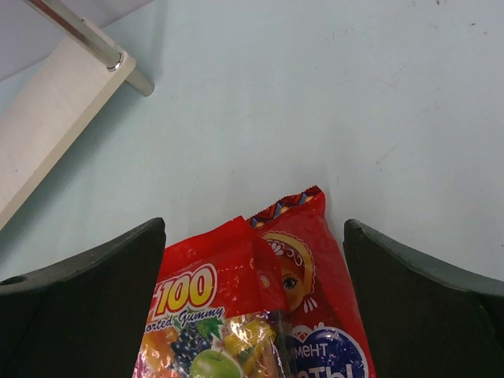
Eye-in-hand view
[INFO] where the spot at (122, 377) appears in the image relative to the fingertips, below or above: Below.
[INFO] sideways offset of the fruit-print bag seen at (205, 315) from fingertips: 32 millimeters to the left.
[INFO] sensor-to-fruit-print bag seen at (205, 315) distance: 201 millimeters.
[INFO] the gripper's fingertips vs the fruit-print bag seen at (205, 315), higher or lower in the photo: Higher.
